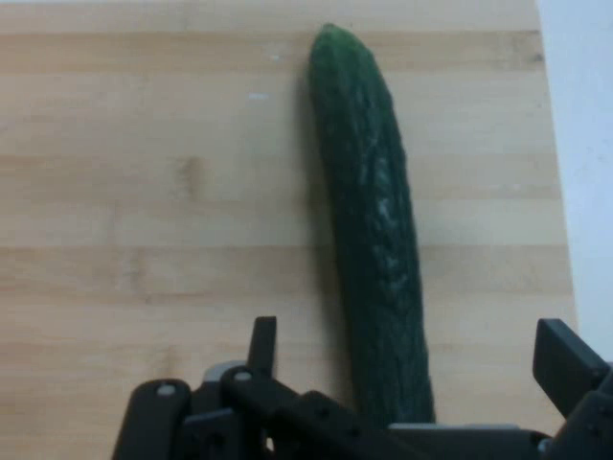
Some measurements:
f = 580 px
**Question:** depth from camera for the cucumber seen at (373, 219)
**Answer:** The cucumber seen at (373, 219) sits about 25.4 cm away.

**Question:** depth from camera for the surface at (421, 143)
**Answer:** The surface at (421, 143) sits about 29.9 cm away.

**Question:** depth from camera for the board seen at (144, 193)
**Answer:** The board seen at (144, 193) sits about 29.4 cm away.

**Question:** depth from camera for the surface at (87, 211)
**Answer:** The surface at (87, 211) sits about 29.2 cm away.

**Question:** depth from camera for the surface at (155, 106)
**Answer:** The surface at (155, 106) sits about 30.4 cm away.

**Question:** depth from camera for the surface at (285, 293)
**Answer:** The surface at (285, 293) sits about 28.2 cm away.

